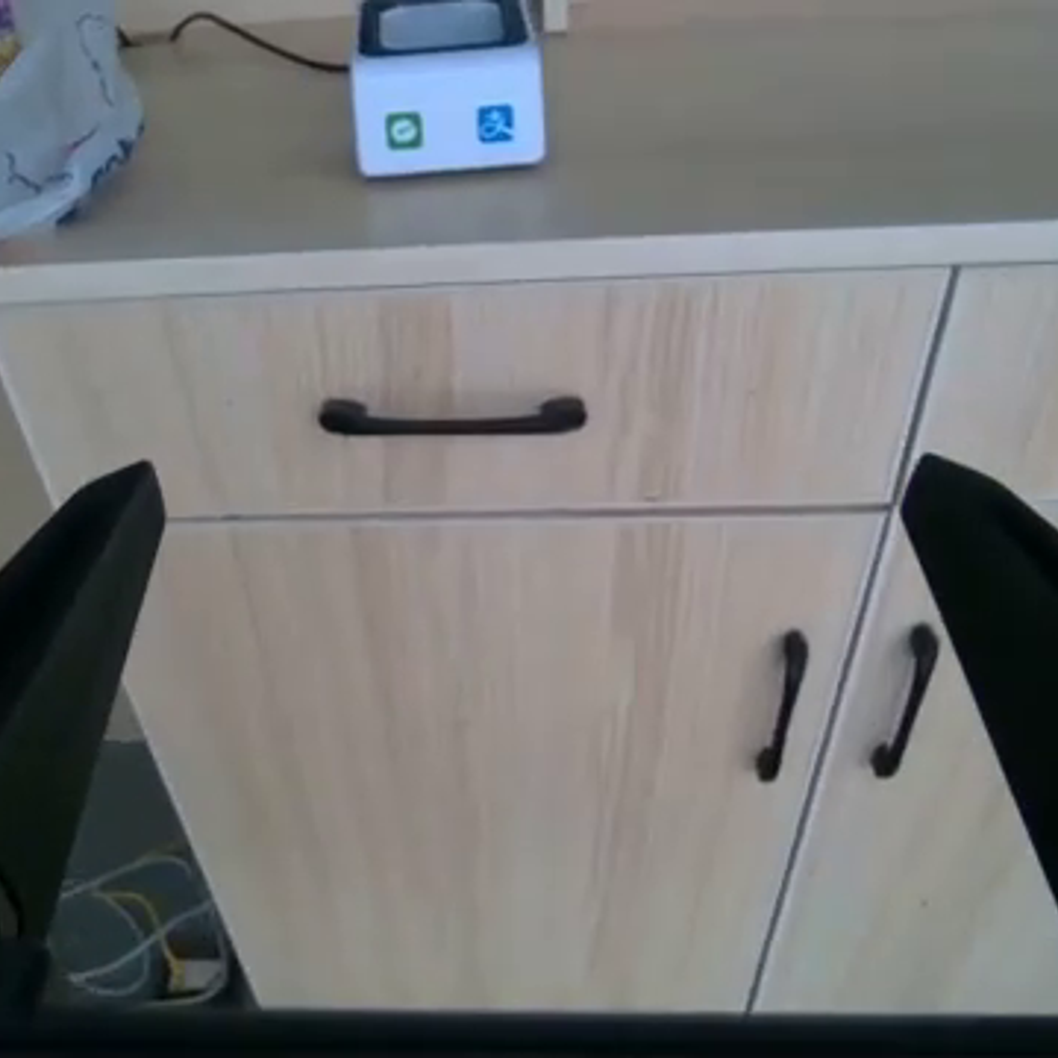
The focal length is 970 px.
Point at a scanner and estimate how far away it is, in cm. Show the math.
Position in the image: (448, 86)
Opposite edges: (351, 91), (542, 79)
Size in the image = √((542 − 351)² + (91 − 79)²) = 191 px
Real size ≈ 9.1 cm
Depth = focal length × real size ÷ size in the image = 970 × 9.1 ÷ 191 = 46.2 cm
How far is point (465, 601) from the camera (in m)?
0.555
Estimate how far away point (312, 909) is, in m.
0.773
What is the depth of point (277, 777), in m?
0.662
